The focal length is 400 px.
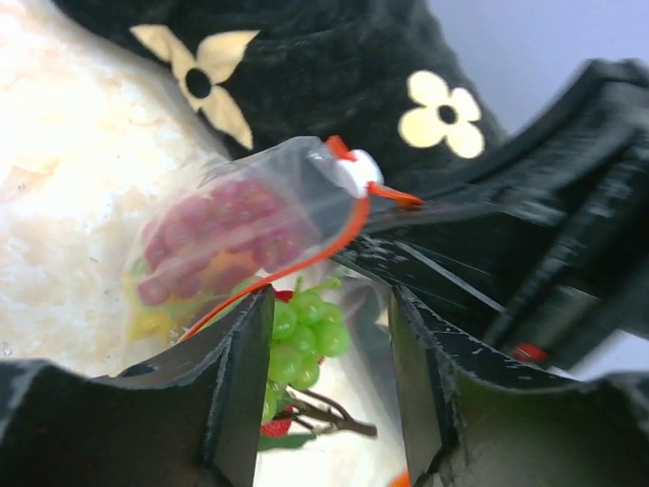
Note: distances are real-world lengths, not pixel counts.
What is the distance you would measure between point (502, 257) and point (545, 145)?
0.134 ft

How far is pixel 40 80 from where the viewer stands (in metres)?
0.37

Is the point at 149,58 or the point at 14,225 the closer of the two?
the point at 14,225

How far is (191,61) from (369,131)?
19.6 cm

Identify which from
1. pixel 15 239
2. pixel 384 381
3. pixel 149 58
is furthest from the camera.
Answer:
pixel 384 381

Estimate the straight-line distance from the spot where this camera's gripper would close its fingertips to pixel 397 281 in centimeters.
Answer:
3.3

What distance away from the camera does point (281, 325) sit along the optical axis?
18.0 centimetres

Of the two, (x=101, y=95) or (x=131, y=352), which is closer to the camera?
(x=131, y=352)

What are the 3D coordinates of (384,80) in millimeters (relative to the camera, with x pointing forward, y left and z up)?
(380, -53, 157)

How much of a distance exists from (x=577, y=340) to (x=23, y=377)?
0.14 m

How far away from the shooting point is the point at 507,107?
0.63 metres

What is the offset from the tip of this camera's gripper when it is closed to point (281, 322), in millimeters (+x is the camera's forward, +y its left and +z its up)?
(31, 23, -16)

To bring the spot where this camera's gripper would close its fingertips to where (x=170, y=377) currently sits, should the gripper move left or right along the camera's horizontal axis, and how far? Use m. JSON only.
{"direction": "left", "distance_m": 0.028}

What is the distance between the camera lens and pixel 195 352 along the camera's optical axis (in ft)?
0.28

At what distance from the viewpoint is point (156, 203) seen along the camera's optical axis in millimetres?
400

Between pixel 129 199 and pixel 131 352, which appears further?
pixel 129 199

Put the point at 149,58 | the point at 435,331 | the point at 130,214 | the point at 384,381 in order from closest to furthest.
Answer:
the point at 435,331
the point at 130,214
the point at 149,58
the point at 384,381

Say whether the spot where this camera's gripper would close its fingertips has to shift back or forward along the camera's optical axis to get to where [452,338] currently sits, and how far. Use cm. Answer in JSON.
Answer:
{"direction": "back", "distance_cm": 5.6}

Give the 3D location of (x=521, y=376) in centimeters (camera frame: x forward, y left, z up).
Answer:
(6.6, -3.2, -2.2)

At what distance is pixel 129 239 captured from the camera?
0.37 m

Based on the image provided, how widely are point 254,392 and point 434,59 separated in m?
0.40

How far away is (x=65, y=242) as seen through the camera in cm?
33.8

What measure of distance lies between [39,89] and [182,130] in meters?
0.13

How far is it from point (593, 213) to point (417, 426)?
7.4 centimetres

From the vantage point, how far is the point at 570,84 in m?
0.13

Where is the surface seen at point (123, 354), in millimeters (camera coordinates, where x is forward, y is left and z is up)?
(336, 177, -94)

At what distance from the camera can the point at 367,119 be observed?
0.38 m
